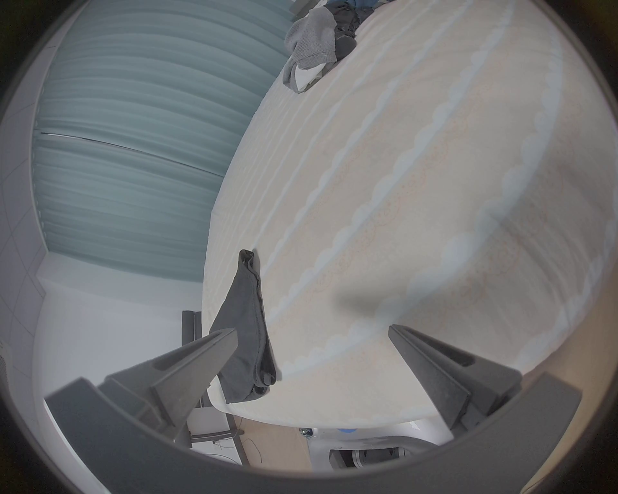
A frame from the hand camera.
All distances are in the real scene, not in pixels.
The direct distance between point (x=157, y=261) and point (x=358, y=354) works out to two hundred fifty centimetres.
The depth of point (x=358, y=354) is eleven centimetres.
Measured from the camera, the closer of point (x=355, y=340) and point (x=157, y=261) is point (x=355, y=340).
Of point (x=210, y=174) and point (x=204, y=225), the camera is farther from point (x=204, y=225).
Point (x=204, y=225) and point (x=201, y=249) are thirty-seven centimetres apart.
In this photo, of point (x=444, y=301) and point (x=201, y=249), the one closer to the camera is point (x=444, y=301).
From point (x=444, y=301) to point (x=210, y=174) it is one hundred seventy-four centimetres.
